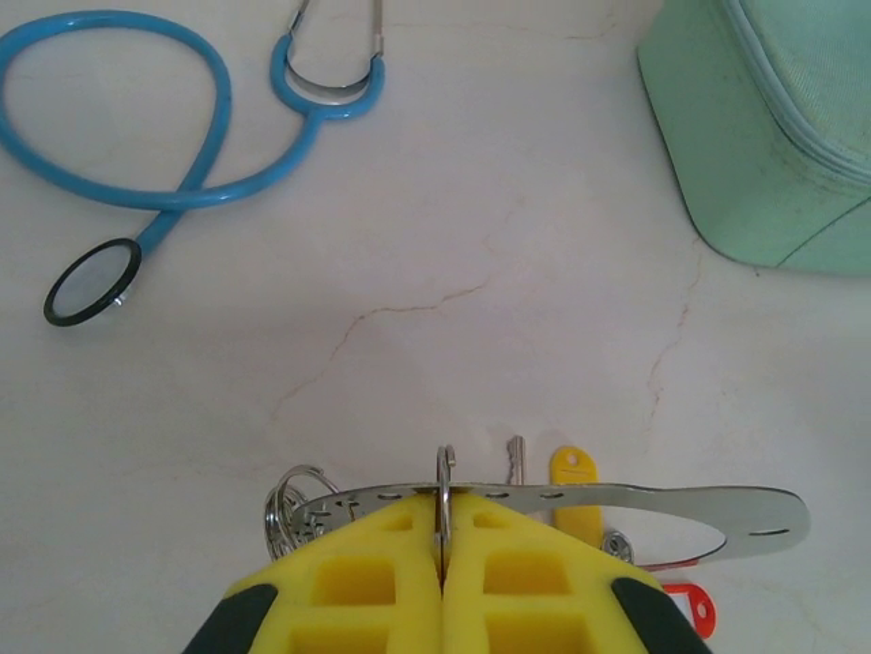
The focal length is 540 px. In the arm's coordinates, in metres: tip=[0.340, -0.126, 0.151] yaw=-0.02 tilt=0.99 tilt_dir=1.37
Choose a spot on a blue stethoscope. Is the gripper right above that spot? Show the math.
Blue stethoscope: at (93, 284)
Going straight down, the gripper lands at: (357, 583)
Offset right in the picture: about -0.123 m
Offset up in the picture: about 0.116 m
Picture right, in the arm's axes = (cos(yaw), sin(yaw)) = (cos(-0.02), sin(-0.02)) = (1.000, -0.020)
Picture up, in the arm's axes = (-sin(yaw), cos(yaw)) = (0.020, 1.000)
Move = offset right * picture right + offset up * picture up = -0.123 * (1.000, -0.020) + 0.116 * (0.020, 1.000) = (-0.121, 0.118) m
Target = tip + move = (0.340, -0.126) + (-0.121, 0.118) = (0.219, -0.008) m
Length of the move = sqrt((-0.121)^2 + 0.118^2) = 0.169 m
Lined up (within 0.02 m)? 0.169 >= 0.02, so no
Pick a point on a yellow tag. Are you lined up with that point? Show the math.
Yellow tag: at (573, 472)
Going straight down, the gripper lands at: (357, 583)
Offset right in the picture: about 0.096 m
Offset up in the picture: about 0.046 m
Picture right, in the arm's axes = (cos(yaw), sin(yaw)) = (cos(-0.02), sin(-0.02)) = (1.000, -0.020)
Picture up, in the arm's axes = (-sin(yaw), cos(yaw)) = (0.020, 1.000)
Move = offset right * picture right + offset up * picture up = 0.096 * (1.000, -0.020) + 0.046 * (0.020, 1.000) = (0.097, 0.044) m
Target = tip + move = (0.340, -0.126) + (0.097, 0.044) = (0.437, -0.082) m
Length of the move = sqrt(0.097^2 + 0.044^2) = 0.107 m
Lined up (within 0.02 m)? 0.107 >= 0.02, so no
